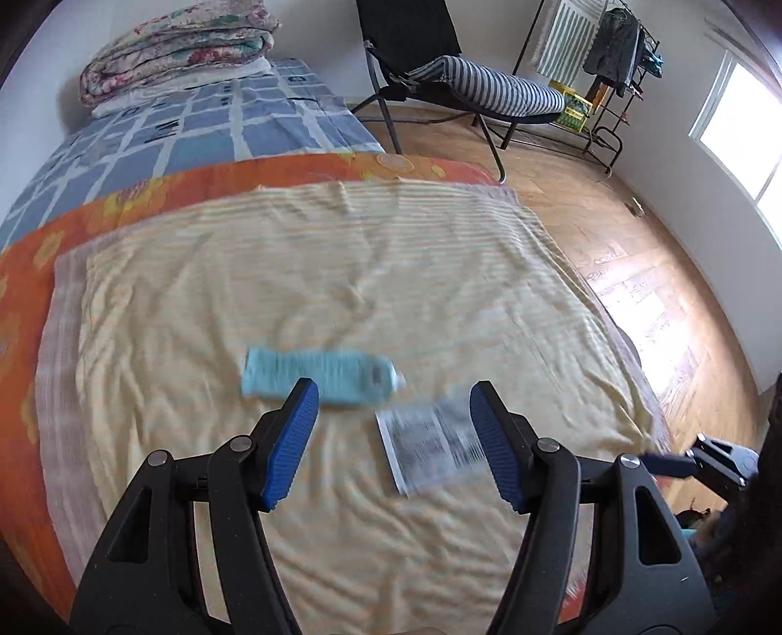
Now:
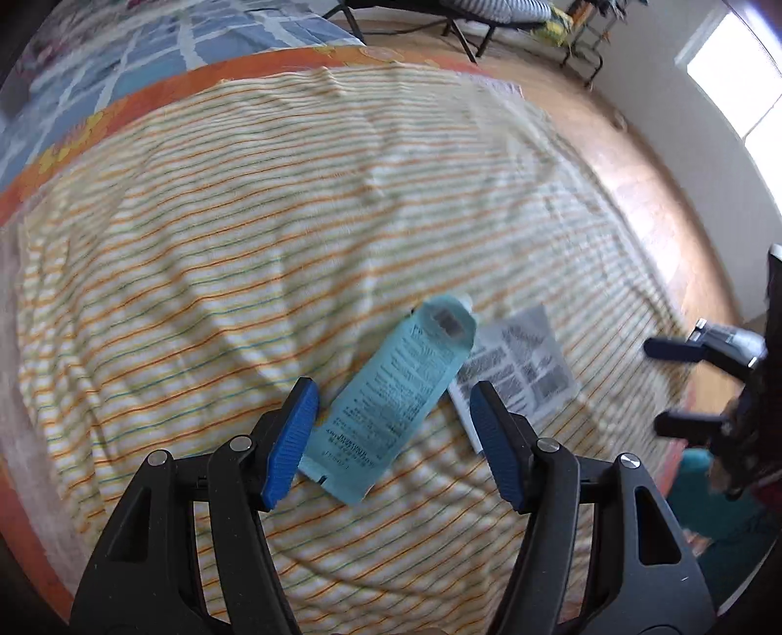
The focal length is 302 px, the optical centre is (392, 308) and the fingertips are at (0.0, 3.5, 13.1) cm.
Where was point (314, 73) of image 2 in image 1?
[331, 186]
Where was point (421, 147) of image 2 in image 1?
[402, 261]
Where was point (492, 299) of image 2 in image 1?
[433, 385]
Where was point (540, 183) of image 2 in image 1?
[506, 289]
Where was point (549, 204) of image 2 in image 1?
[510, 308]
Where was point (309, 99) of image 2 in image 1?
[323, 213]
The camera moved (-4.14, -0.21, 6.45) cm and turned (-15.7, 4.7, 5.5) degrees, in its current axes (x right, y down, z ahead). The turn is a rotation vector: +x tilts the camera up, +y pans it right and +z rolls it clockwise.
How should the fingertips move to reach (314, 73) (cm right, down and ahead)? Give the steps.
Same point in image 1: (331, 186)
Lens distortion: too large to triangulate
Depth by eye ≈ 20.1 cm
Right of the camera ≈ -7.0 cm
Down from the camera ≈ -21.0 cm
Offset = (right, down, depth) − fingertips = (-7.0, -21.0, 20.1) − (0.0, 3.5, 13.1) = (-7.0, -24.5, 7.0) cm
Between the fingers? no
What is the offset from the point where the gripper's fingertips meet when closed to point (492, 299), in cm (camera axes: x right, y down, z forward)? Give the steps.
Same point in image 1: (433, 385)
Lens distortion: small
With the camera's turn undone = (433, 385) rotated by (15.7, -4.7, -5.5) degrees = (410, 298)
Parallax in x = 410 − 492 = -82 px
Pixels from centre = 410 − 392 = 18 px
Depth = (focal length × move right − pixels from centre × move ahead) / parallax = (302 × (-4.14) − 18 × 6.45) / (-82) = (-1250.28 − 116.1) / (-82) = -1366.38 / (-82) = 16.7 cm
Right of the camera ≈ 5.7 cm
Down from the camera ≈ -0.5 cm
Offset = (right, down, depth) − fingertips = (5.7, -0.5, 16.7) − (0.0, 3.5, 13.1) = (5.7, -4.0, 3.6) cm
Between the fingers? no
